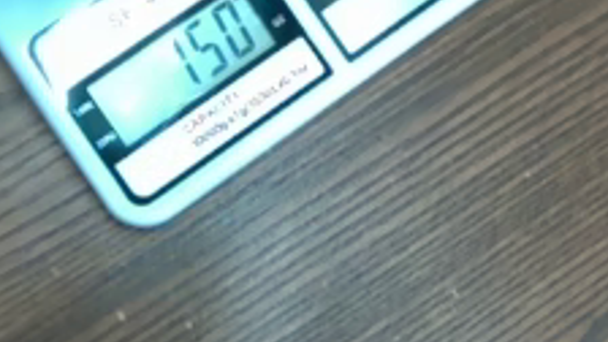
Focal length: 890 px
est. length of the display at <204, 50> (cm) = 5.1
required jaw opening for the display at <204, 50> (cm) = 2.0
